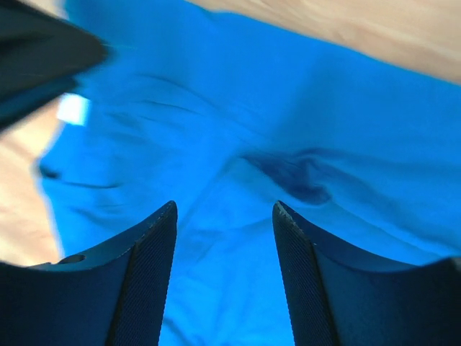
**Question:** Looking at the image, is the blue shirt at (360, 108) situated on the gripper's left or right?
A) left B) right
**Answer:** B

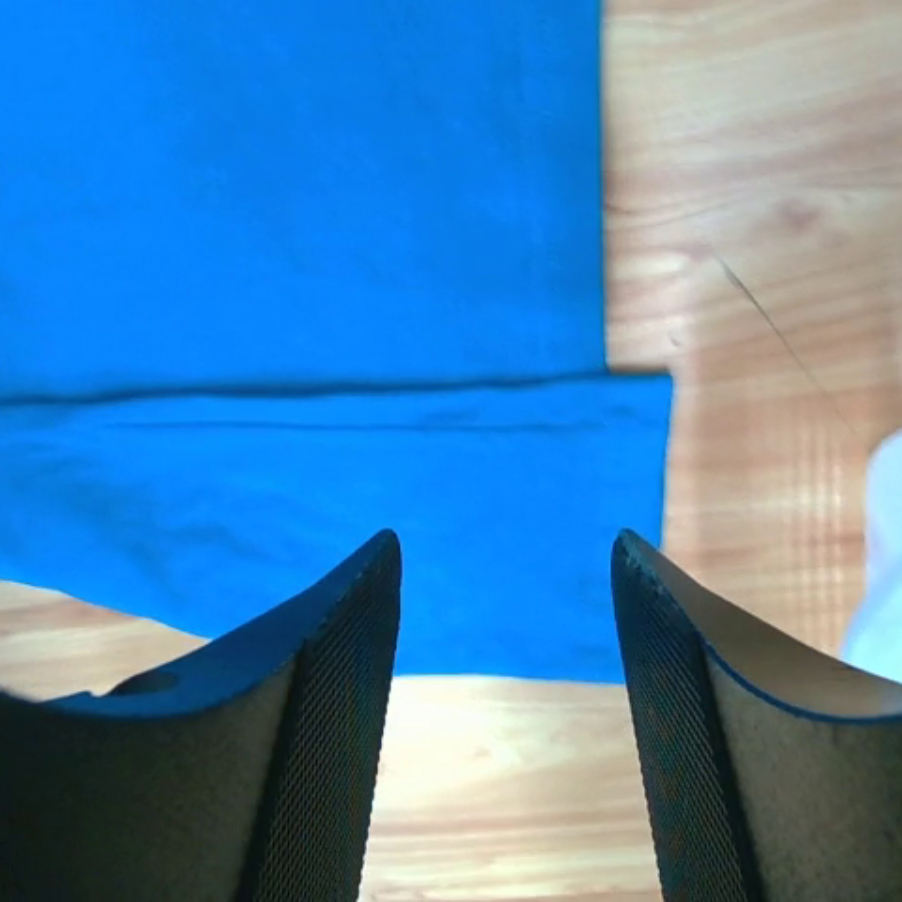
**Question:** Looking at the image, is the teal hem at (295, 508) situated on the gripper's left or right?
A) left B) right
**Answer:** A

